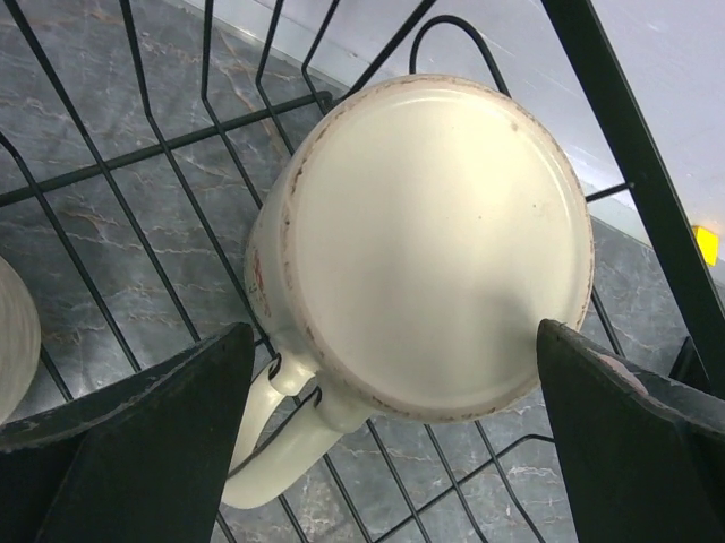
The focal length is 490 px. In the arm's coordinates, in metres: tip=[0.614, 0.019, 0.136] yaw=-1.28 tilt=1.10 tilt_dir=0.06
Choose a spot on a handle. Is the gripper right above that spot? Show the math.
Handle: at (330, 415)
Spot straight below the gripper: (393, 333)
Error right in the image ≈ -0.017 m
Error up in the image ≈ -0.024 m
Image right, in the arm's axes = (cos(yaw), sin(yaw)) = (cos(-1.28), sin(-1.28)) = (0.287, -0.958)
Image up, in the arm's axes = (-sin(yaw), cos(yaw)) = (0.958, 0.287)
Move = error right × image right + error up × image up = -0.017 × (0.287, -0.958) + (-0.024) × (0.958, 0.287) = (-0.028, 0.009) m
New position = tip + move = (0.614, 0.019) + (-0.028, 0.009) = (0.586, 0.028) m
Length of the move = √((-0.028)² + 0.009²) = 0.029 m
Lined up (within 0.02 m)? 0.029 ≥ 0.02, so no
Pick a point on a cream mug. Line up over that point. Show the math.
Cream mug: at (420, 248)
Spot straight below the gripper: (393, 333)
Error right in the image ≈ 0.002 m
Error up in the image ≈ 0.023 m
Image right, in the arm's axes = (cos(yaw), sin(yaw)) = (cos(-1.28), sin(-1.28)) = (0.287, -0.958)
Image up, in the arm's axes = (-sin(yaw), cos(yaw)) = (0.958, 0.287)
Move = error right × image right + error up × image up = 0.002 × (0.287, -0.958) + 0.023 × (0.958, 0.287) = (0.023, 0.005) m
New position = tip + move = (0.614, 0.019) + (0.023, 0.005) = (0.637, 0.024) m
Length of the move = √(0.023² + 0.005²) = 0.024 m
Lined up before the move (within 0.02 m)? 0.024 ≥ 0.02, so no
